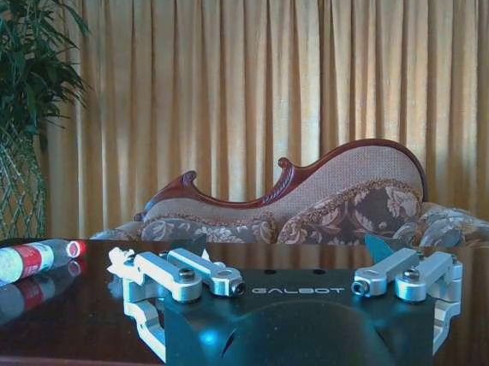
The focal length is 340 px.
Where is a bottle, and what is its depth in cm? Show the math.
Pixel: (21, 261)
Opposite edges: (38, 242), (44, 270)
Span in pixels = √((44 − 38)² + (270 − 242)²) = 29 px
Physical span ≈ 5.2 cm
Depth = focal length × physical span ÷ span in pixels = 340 × 5.2 ÷ 29 = 61.0 cm
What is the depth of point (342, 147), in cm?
195.9
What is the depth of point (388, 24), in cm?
244.2
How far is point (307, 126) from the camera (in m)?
2.451
